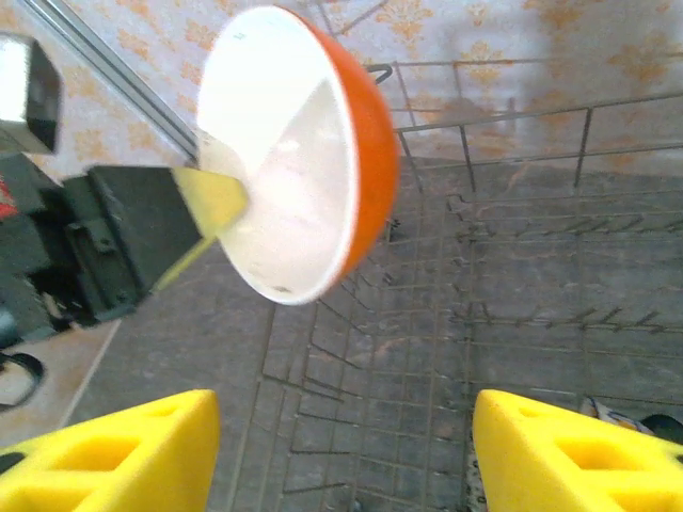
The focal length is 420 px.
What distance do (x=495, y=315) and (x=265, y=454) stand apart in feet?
1.045

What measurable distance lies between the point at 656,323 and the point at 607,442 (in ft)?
1.420

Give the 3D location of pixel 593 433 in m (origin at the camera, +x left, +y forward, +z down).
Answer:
(-0.043, 0.071, 0.031)

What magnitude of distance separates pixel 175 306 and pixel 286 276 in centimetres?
52.7

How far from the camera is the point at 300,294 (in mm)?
173

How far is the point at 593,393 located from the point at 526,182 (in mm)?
257

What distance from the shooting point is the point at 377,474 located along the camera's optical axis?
0.444 metres

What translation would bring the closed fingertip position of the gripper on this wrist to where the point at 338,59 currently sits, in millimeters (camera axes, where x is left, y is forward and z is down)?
(3, 47, -100)

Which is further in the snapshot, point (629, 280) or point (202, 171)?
point (629, 280)

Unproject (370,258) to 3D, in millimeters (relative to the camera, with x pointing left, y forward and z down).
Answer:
(-34, 562, 8)

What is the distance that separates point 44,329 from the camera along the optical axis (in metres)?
0.145

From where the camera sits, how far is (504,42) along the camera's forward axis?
0.396m

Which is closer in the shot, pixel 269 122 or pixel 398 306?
pixel 269 122

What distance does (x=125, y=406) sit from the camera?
607mm

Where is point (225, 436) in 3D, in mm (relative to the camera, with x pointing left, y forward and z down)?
(153, 528, 235)

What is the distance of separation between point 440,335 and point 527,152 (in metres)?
0.254

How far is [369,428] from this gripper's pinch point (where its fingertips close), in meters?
0.406

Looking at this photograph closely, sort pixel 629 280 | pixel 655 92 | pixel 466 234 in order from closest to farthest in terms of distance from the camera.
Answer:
pixel 655 92 < pixel 629 280 < pixel 466 234

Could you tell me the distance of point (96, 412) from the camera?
2.043ft

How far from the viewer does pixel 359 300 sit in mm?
532

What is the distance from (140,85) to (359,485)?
0.689 meters

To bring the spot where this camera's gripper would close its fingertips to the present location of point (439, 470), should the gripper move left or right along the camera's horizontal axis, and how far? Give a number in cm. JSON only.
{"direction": "right", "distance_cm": 9.5}

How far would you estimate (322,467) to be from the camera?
1.536 feet

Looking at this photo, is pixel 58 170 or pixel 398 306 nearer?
pixel 398 306

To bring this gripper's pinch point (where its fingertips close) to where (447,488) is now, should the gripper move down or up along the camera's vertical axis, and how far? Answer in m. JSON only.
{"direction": "down", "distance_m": 0.201}

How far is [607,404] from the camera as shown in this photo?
396 millimetres

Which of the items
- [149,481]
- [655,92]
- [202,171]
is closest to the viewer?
[149,481]
